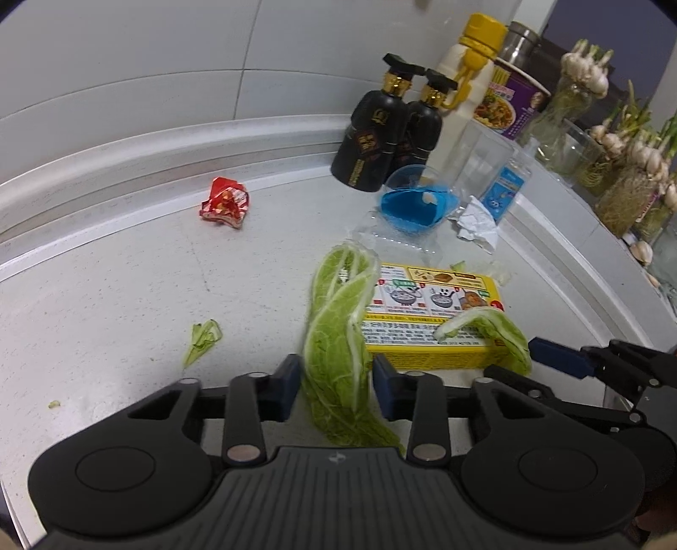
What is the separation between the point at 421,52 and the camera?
0.294 metres

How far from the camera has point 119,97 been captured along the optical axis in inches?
5.68

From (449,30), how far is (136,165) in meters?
0.396

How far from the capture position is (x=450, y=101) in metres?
0.297

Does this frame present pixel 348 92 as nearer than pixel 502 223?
Yes

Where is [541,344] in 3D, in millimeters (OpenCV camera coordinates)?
(145, 42, 184)

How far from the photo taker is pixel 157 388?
0.455 feet

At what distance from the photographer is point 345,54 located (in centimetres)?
24.4

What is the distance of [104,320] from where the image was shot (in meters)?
0.148

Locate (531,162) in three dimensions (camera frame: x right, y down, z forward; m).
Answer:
(0.242, -0.153, 0.310)

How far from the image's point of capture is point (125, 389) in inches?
5.14

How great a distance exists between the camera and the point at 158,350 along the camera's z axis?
0.499 feet

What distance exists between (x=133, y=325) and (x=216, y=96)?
0.599 feet

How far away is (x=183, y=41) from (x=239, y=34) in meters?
0.045

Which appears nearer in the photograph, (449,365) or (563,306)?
(449,365)

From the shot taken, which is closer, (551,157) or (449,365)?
(449,365)

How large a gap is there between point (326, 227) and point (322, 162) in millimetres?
108

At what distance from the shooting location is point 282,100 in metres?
0.248

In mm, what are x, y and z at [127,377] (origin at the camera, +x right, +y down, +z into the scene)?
(-113, 50, 135)

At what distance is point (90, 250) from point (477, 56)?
0.409 metres

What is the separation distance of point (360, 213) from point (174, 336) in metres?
0.205
